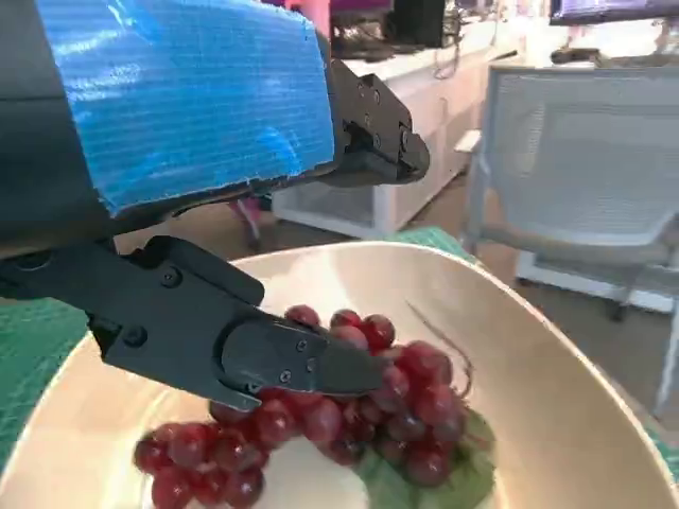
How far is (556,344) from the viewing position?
19.2cm

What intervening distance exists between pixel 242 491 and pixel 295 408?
44 mm

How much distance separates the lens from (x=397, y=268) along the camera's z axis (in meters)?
0.28

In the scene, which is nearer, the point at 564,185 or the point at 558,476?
the point at 558,476

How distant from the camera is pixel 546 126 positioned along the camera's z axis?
927 mm

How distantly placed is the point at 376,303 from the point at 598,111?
0.87 m

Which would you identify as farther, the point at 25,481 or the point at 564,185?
the point at 564,185

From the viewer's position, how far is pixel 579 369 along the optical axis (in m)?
0.18

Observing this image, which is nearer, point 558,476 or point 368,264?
point 558,476

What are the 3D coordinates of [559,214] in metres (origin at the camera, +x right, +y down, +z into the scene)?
(0.547, -0.105, 1.021)

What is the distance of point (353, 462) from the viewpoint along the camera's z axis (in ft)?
0.61

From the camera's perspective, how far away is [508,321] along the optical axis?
22.2 cm

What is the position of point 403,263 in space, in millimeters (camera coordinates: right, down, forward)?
(43, 4, 274)

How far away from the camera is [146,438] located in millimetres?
194

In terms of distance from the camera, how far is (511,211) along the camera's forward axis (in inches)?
41.86

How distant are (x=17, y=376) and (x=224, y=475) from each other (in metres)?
0.20

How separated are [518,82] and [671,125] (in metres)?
0.31
